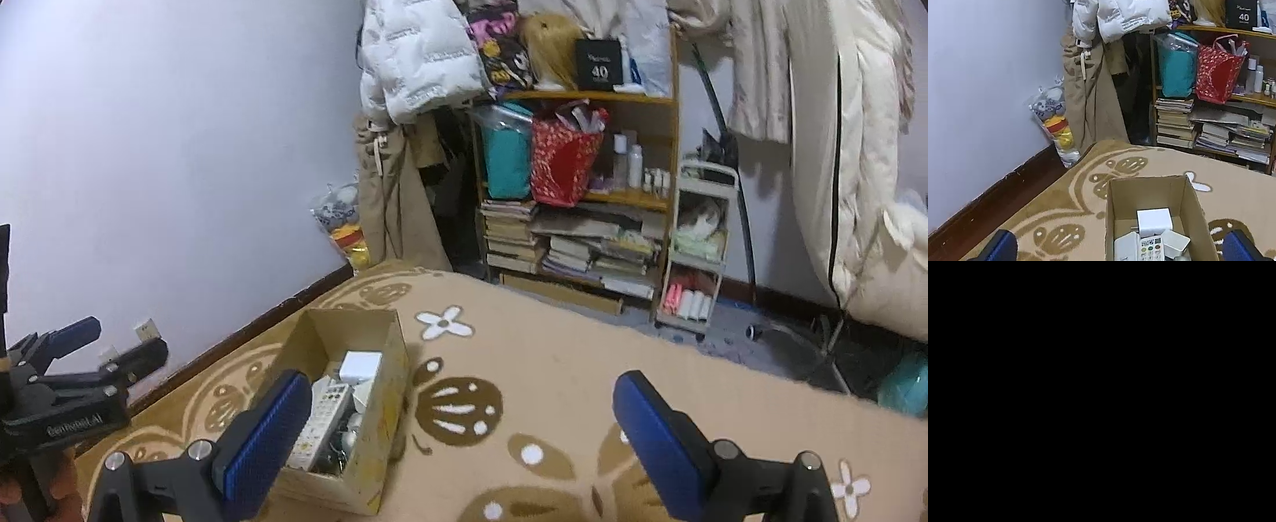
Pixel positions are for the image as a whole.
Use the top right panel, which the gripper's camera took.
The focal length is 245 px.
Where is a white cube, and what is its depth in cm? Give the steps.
Location: (1154, 222)
Edges: (1138, 224), (1172, 220)
Size in pixels = √((1172 − 1138)² + (224 − 220)²) = 34 px
Real size ≈ 6.3 cm
Distance from the camera = focal length × real size ÷ size in pixels = 245 × 6.3 ÷ 34 = 45.4 cm
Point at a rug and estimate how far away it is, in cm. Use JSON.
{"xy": [1262, 203], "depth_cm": 49.0}
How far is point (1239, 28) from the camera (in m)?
0.883
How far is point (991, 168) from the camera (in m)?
1.197
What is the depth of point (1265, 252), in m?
0.382
